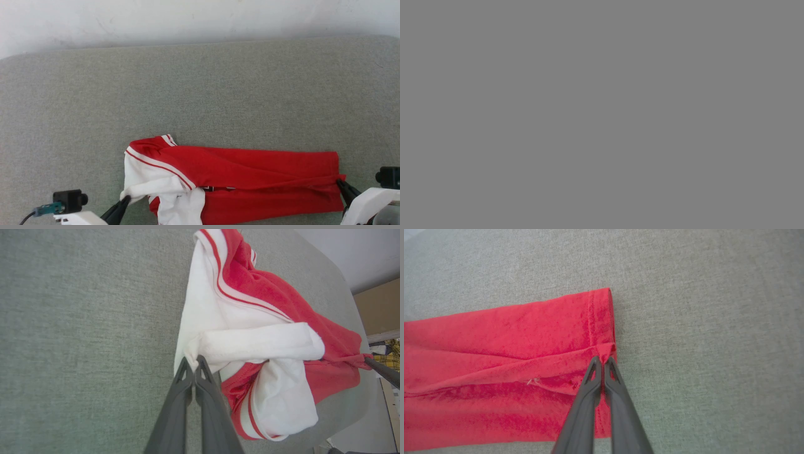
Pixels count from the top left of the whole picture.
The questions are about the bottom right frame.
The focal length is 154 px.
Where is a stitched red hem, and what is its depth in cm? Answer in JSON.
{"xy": [601, 320], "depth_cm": 11.6}
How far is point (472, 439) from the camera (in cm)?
12.8
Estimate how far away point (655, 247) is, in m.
0.14
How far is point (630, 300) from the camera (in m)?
0.13
